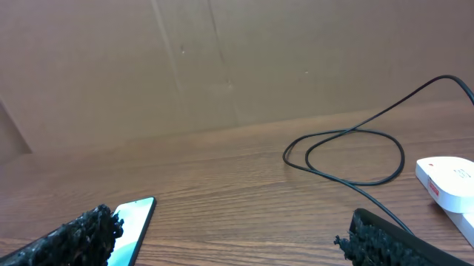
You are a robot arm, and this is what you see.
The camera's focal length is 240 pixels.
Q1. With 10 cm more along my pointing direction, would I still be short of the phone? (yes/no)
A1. yes

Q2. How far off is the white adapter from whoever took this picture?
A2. 28.8 cm

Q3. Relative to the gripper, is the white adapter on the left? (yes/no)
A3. no

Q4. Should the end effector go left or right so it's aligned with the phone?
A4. left

